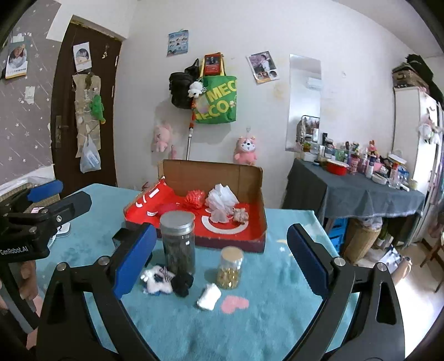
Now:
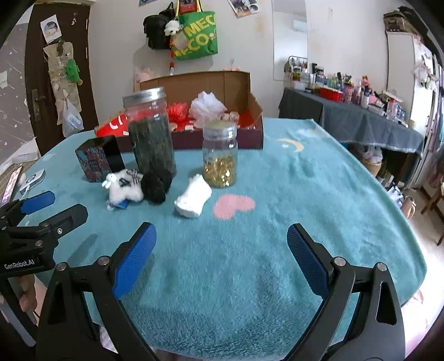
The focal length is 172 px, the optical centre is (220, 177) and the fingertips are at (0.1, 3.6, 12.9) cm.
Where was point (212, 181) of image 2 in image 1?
[222, 285]
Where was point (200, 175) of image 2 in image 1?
[215, 284]
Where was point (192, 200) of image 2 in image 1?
[208, 302]
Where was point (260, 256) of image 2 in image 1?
[246, 337]
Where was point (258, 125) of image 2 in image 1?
[262, 239]
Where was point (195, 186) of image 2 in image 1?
[210, 292]
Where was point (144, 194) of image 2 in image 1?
[173, 289]
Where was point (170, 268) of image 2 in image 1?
[192, 339]
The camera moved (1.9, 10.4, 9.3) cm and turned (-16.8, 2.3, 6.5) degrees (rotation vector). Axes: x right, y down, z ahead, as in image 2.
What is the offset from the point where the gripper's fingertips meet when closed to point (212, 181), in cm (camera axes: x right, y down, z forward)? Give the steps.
Match in image 1: (222, 285)
Lens distortion: too large to triangulate
Depth ≈ 21.8 cm
Right of the camera = (x - centre x) * depth / focal length = (212 - 220) * 21.8 / 172 = -1.0 cm
Down from the camera = (y - centre y) * depth / focal length = (181 - 177) * 21.8 / 172 = 0.5 cm
Offset = (right, down, depth) - fingertips = (-1.0, 0.5, 21.8) - (0.1, 3.6, 12.9) = (-1.1, -3.1, 8.9) cm
Between the fingers? no
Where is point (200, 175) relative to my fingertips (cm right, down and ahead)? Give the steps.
Match in image 1: (215, 284)
Lens distortion: too large to triangulate
Depth ≈ 19.7 cm
Right of the camera = (x - centre x) * depth / focal length = (200 - 220) * 19.7 / 172 = -2.3 cm
Down from the camera = (y - centre y) * depth / focal length = (175 - 177) * 19.7 / 172 = -0.2 cm
Offset = (right, down, depth) - fingertips = (-2.3, -0.2, 19.7) - (0.1, 3.6, 12.9) = (-2.4, -3.8, 6.8) cm
Between the fingers? no
